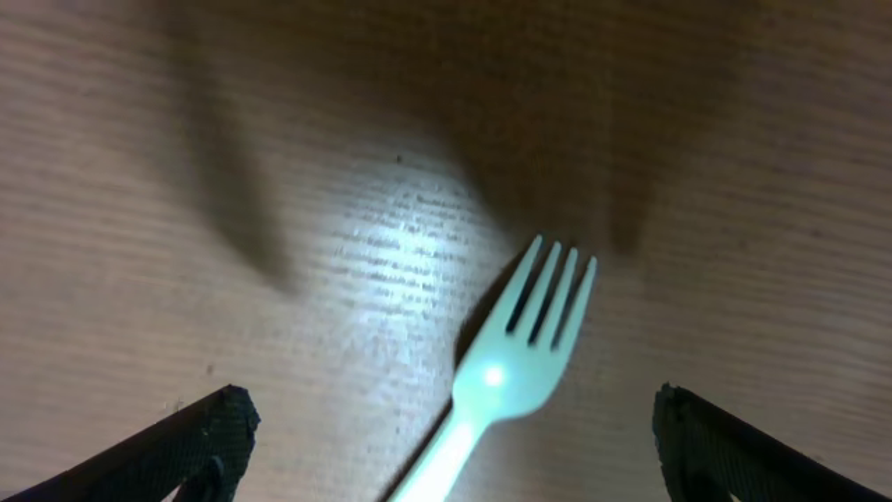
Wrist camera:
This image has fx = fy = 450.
Question: Would the hand remain short of the fork at 516,360 following a 0.04 m forward move along its axis?
Answer: No.

Question: L/R offset to the fork at 516,360 from the tips (m)?
Answer: 0.017 m right.

